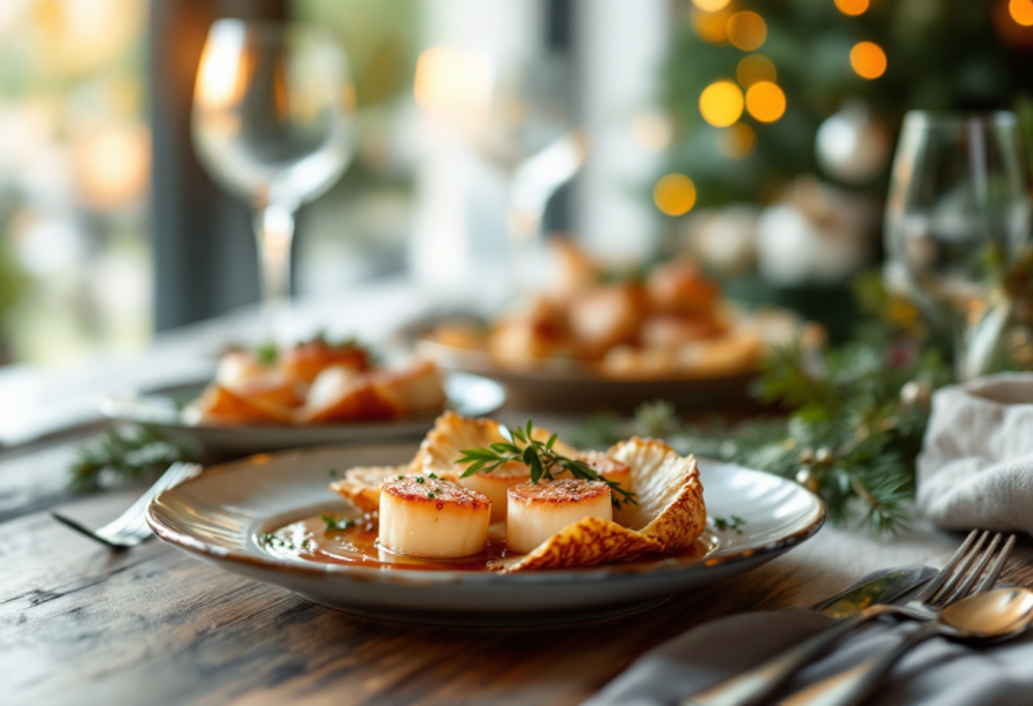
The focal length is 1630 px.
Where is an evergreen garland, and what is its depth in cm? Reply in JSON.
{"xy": [825, 417], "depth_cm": 90.1}
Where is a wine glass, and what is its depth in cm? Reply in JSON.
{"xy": [272, 129], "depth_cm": 103.5}
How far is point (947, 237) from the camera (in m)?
0.867
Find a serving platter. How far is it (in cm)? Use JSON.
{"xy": [464, 595], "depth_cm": 59.4}
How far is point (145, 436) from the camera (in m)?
0.875
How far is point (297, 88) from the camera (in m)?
1.043
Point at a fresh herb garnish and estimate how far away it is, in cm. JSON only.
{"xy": [536, 460], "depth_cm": 67.0}
